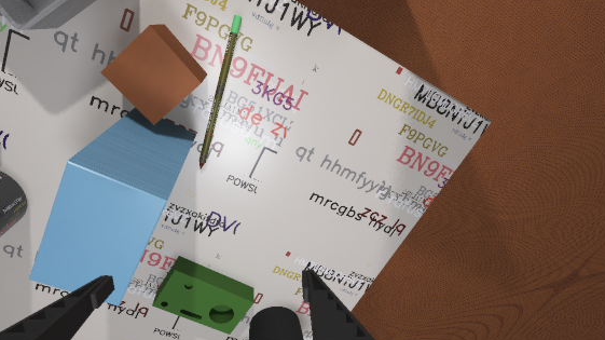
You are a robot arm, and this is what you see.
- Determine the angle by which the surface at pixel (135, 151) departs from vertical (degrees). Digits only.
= 0
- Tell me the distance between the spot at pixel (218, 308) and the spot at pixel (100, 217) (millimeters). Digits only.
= 257
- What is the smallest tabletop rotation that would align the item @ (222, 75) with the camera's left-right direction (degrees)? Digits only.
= 70
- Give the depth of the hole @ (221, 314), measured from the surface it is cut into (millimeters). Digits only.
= 20
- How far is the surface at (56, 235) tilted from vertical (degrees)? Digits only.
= 90
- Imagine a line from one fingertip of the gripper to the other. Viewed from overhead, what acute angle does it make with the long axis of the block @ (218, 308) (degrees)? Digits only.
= 35
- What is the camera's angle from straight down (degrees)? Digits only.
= 24
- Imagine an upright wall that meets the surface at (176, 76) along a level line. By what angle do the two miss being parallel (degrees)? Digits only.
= 90
